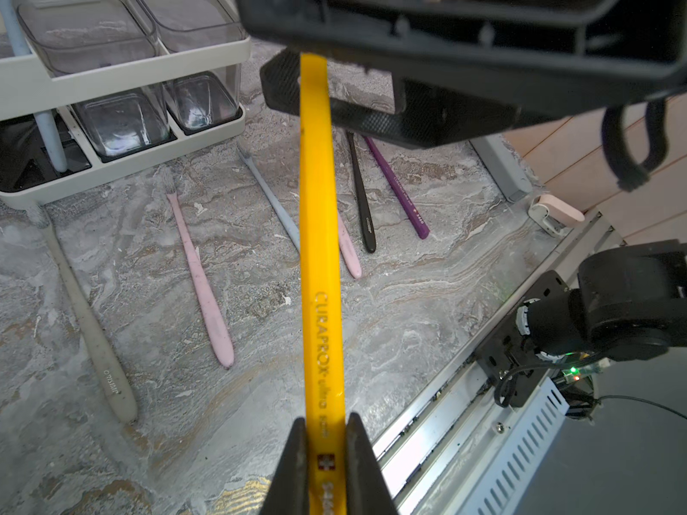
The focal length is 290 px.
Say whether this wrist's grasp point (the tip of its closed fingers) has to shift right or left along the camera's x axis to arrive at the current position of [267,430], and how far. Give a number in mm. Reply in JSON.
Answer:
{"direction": "left", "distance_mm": 57}

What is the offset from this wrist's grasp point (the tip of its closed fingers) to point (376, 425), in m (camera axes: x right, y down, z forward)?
(0.035, 0.092, 0.171)

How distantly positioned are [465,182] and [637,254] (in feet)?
0.72

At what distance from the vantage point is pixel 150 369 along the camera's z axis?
217 millimetres

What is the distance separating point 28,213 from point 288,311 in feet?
0.73

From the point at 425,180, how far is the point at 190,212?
0.30 meters

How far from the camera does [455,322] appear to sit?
34.1 centimetres

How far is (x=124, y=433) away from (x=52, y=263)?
0.464 ft

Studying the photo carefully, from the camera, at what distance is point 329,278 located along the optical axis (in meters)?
0.08

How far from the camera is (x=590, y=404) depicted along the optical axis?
0.37 meters

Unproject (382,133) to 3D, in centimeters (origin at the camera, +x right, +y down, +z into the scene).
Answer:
(1.7, -5.1, 13.0)

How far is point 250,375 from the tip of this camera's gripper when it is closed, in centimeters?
17.0

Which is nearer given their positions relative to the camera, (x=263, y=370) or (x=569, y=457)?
(x=263, y=370)

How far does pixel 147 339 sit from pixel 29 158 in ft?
0.58

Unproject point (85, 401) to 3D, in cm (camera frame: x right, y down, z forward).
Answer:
(-18.8, 9.8, 19.6)

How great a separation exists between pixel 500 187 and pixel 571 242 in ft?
0.47

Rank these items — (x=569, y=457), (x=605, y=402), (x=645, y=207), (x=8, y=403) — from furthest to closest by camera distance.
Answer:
(x=645, y=207)
(x=605, y=402)
(x=569, y=457)
(x=8, y=403)

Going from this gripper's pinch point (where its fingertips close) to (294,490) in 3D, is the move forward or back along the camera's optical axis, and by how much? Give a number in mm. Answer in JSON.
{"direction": "back", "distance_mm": 31}

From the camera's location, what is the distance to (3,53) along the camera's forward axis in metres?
0.17

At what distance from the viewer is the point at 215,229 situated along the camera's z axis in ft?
0.91

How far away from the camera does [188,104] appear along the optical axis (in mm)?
286

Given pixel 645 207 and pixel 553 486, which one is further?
pixel 645 207

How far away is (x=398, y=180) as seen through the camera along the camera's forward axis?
1.298ft

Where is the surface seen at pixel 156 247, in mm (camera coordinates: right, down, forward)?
(-171, -8, 253)

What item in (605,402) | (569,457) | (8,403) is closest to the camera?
(8,403)

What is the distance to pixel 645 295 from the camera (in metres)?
0.25

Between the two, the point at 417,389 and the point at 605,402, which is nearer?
the point at 417,389
